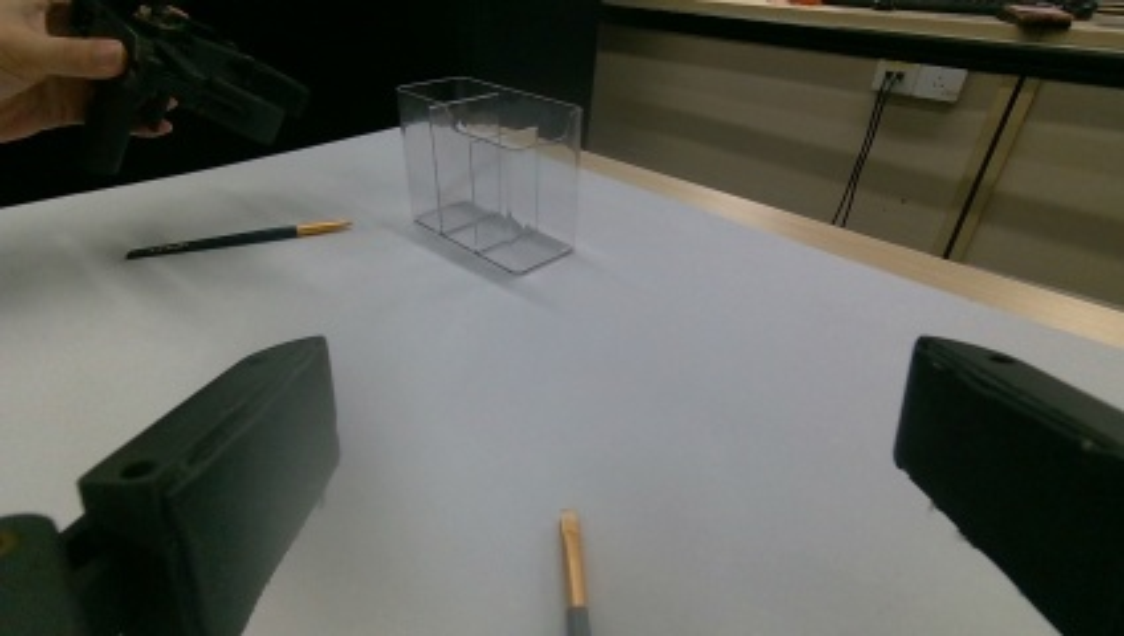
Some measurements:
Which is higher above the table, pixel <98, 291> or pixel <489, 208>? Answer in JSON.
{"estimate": "pixel <489, 208>"}
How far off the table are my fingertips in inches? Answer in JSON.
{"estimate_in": 4.7}
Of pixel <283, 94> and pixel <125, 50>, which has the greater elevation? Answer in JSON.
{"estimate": "pixel <125, 50>"}
